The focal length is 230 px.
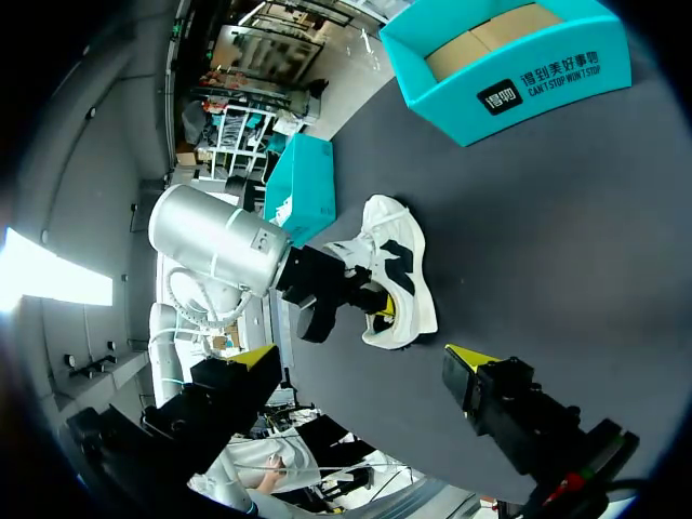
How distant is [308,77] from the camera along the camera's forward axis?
3.279m

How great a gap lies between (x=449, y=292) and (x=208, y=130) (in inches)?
158.00

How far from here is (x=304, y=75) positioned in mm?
3378

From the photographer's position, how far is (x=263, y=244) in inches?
9.51

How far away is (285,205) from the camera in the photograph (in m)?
0.726

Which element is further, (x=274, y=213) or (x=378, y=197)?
(x=274, y=213)

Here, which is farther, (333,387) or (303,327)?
(333,387)

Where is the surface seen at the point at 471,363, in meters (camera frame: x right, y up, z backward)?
(0.044, -0.039, -0.077)

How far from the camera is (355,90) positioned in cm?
204.5

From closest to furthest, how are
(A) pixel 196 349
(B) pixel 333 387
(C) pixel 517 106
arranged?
(C) pixel 517 106, (B) pixel 333 387, (A) pixel 196 349

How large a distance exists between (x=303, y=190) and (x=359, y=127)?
0.820 feet

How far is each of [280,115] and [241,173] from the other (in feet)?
7.216

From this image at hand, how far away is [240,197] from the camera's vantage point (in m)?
3.711

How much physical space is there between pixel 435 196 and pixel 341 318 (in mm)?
409

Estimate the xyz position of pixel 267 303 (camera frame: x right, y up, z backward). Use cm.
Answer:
(-63.3, -24.7, -139.8)

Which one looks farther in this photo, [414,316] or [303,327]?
[414,316]

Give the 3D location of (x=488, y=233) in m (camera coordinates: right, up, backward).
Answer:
(0.184, 0.049, -0.297)

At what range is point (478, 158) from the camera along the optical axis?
301 mm

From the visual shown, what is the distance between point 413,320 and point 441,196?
216 mm

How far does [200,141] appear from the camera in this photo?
8.752 ft

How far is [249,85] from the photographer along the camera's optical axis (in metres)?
2.256

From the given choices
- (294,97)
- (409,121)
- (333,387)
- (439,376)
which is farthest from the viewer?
(294,97)

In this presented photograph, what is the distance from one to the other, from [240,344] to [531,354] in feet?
15.906
